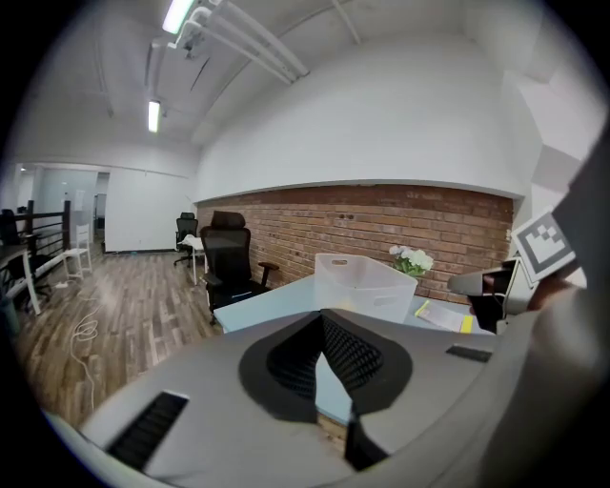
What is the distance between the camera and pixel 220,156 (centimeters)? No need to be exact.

213 centimeters

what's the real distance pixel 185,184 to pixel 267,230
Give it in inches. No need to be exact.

142 inches

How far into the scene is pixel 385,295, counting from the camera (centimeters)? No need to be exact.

32 centimeters

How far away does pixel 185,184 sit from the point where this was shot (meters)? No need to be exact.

2.97 meters

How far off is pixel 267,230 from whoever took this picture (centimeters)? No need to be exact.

150 centimeters

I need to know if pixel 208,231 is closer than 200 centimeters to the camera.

yes

